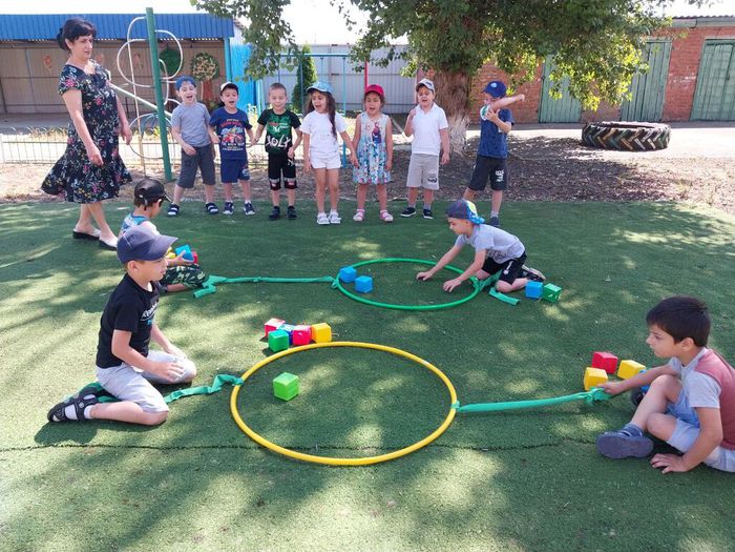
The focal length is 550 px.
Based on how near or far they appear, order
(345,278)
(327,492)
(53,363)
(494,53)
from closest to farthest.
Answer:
1. (327,492)
2. (53,363)
3. (345,278)
4. (494,53)

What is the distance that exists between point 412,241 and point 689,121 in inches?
825

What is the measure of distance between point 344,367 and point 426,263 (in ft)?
7.55

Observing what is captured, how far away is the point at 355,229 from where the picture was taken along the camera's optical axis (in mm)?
7559

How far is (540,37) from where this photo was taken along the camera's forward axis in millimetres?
9883

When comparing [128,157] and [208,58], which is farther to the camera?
[208,58]

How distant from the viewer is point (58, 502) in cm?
274

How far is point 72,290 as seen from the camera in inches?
209

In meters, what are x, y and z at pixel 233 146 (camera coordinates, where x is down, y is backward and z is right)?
(-1.86, -7.96, -1.93)

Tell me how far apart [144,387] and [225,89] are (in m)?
5.34

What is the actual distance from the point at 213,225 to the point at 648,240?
5775 mm

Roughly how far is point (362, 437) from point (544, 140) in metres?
16.0

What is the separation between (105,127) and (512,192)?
22.4ft

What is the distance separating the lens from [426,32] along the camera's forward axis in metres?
10.9

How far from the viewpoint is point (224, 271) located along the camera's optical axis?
590cm

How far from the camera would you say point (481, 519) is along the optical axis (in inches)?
105

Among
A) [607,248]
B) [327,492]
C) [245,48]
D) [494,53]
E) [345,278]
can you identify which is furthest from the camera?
[245,48]

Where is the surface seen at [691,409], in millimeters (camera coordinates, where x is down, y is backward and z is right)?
(741, -3076, 1801)

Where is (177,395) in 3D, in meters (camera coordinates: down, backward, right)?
(0.78, -3.61, -1.24)

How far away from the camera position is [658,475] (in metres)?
2.98

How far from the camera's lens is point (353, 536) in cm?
257

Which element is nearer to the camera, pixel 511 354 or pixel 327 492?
pixel 327 492

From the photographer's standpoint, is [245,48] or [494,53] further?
[245,48]
